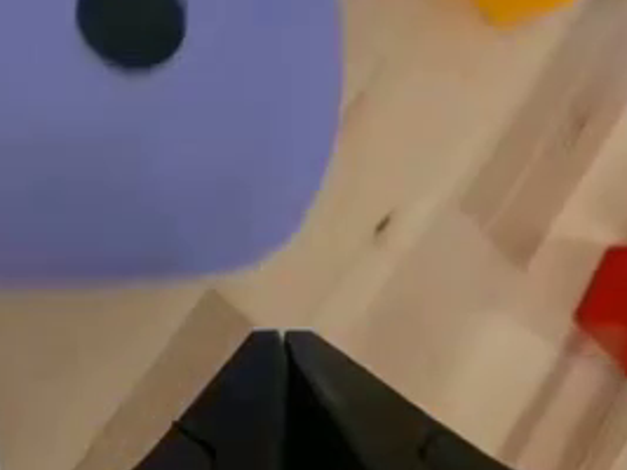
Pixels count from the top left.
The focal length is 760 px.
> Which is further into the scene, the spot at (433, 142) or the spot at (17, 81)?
The spot at (433, 142).
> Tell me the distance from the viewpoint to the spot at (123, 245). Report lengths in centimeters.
About 11.5 cm.
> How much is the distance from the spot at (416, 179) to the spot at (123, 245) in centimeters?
About 14.5 cm.
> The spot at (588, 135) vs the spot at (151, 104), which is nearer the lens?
The spot at (151, 104).
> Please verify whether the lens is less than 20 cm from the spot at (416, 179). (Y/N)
N.
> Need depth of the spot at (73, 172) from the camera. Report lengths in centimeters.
About 10.8 cm.
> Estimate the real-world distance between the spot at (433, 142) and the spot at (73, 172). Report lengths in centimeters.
About 15.8 cm.
